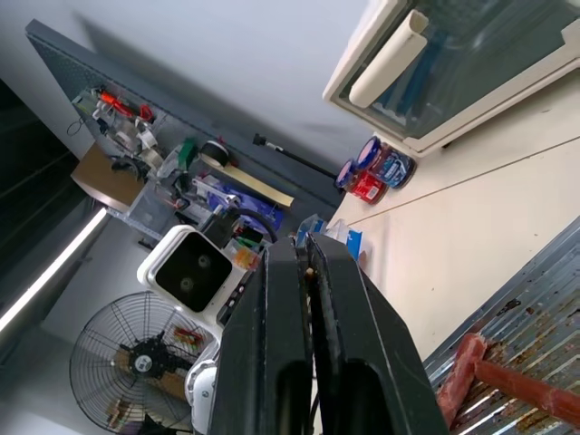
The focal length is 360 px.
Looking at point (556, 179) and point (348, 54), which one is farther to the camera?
point (348, 54)

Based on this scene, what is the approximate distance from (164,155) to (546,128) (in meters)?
1.549

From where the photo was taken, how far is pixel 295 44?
923 millimetres

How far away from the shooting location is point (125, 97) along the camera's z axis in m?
1.362

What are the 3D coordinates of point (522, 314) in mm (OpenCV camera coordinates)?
(173, 73, 257)

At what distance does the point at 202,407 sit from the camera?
0.917 ft

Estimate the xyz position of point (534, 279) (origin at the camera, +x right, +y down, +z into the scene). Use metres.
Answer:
(0.184, 0.048, 0.261)

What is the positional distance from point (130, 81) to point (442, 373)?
4.517ft

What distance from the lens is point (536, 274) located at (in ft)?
0.855

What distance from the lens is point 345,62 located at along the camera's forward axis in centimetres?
45.3

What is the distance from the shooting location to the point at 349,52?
454 millimetres

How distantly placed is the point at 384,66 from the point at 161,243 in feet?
0.950

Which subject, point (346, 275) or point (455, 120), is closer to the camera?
point (346, 275)

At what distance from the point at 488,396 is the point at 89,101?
168.2 centimetres

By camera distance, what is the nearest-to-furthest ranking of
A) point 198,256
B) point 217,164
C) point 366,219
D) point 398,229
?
point 198,256, point 398,229, point 366,219, point 217,164

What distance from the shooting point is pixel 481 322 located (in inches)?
11.20

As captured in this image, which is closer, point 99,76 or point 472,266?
point 472,266

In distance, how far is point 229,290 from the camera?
9.48 inches

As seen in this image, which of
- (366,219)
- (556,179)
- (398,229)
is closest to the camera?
(556,179)

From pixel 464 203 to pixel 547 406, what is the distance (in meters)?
0.242

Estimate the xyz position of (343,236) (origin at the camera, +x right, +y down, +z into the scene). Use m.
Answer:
(0.096, 0.036, 0.582)

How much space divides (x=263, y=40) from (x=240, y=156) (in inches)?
19.43

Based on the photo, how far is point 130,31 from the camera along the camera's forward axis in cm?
119.9
